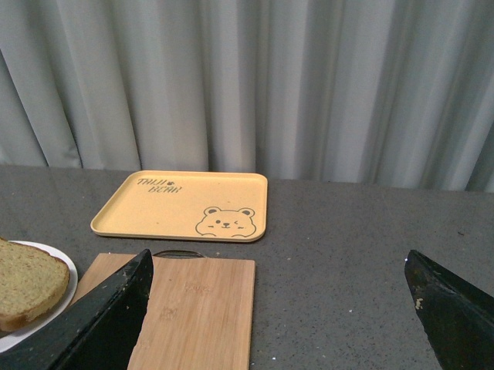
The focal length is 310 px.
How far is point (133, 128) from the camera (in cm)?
70.2
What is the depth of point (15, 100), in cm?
66.9
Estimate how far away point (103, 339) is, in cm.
7.1
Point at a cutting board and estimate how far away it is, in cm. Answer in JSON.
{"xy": [197, 320], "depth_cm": 36.4}
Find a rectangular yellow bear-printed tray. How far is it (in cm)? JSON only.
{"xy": [157, 204], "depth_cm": 61.7}
